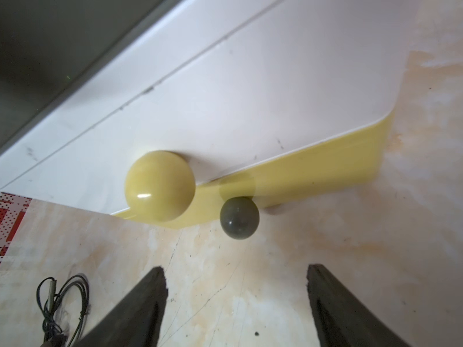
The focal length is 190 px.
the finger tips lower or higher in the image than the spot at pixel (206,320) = higher
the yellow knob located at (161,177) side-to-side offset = left: 2.9 centimetres
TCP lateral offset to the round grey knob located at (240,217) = right: 0.2 centimetres
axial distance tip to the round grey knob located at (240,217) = 4.0 centimetres
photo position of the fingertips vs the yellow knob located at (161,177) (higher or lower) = lower
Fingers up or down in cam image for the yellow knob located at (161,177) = up
